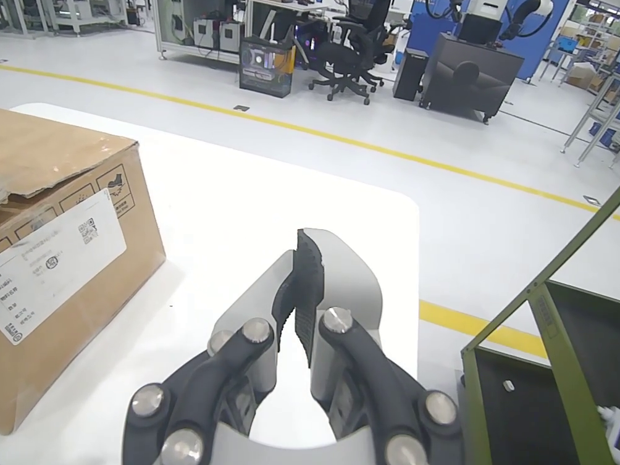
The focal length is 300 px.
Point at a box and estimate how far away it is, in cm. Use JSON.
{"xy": [9, 258], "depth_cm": 20.4}
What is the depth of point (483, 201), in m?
2.037
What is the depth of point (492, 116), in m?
3.130
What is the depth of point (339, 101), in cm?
298.1
